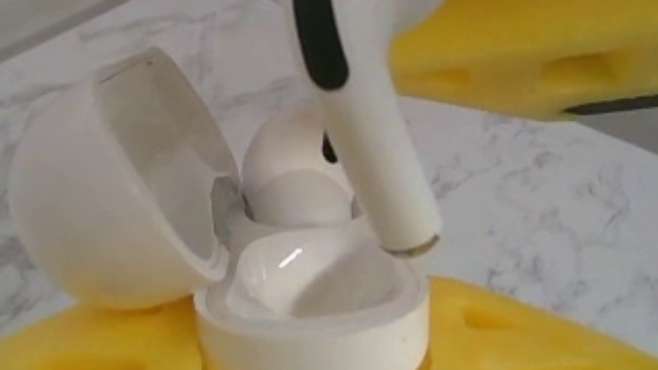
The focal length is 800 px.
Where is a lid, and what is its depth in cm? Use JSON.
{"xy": [118, 165], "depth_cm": 6.2}
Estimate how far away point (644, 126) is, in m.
0.691
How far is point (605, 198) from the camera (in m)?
0.574
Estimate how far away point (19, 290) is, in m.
0.452
